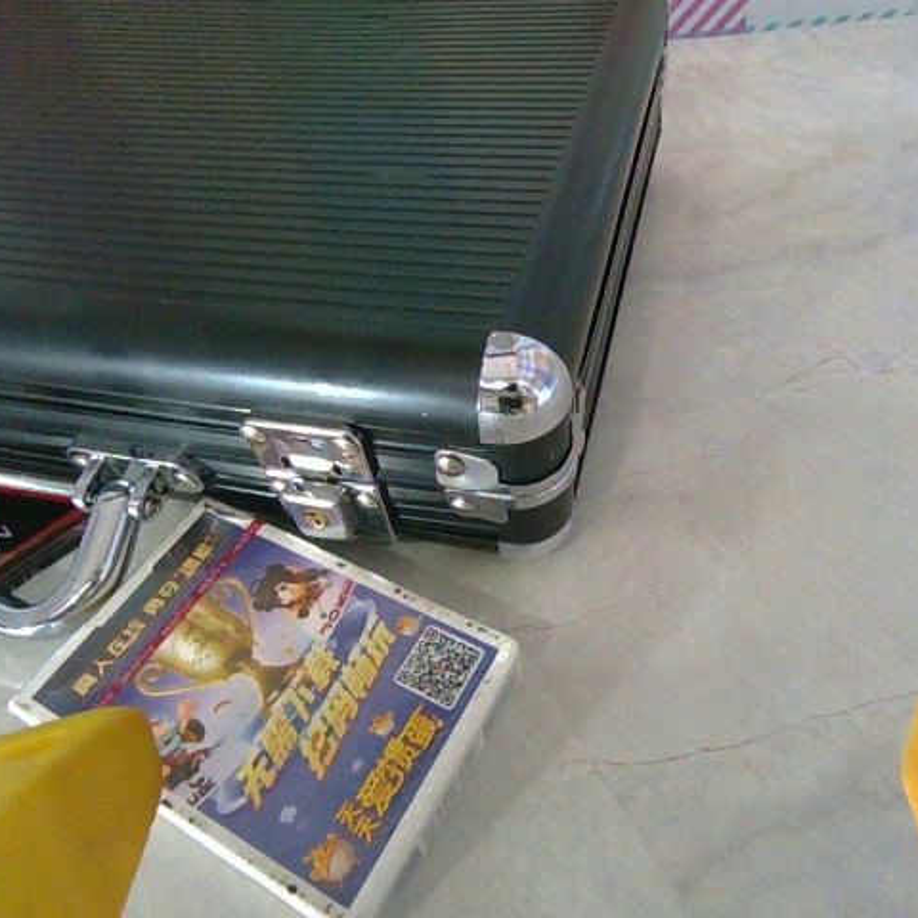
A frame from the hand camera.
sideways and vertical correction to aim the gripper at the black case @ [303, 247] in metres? 0.050 m to the left / 0.042 m up.
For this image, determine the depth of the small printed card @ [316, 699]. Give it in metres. 0.149 m.
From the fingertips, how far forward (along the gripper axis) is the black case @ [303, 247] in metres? 0.102 m.
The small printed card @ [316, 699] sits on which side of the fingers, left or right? Left.
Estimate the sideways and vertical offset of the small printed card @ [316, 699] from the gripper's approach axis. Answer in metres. 0.042 m to the left / 0.036 m down.
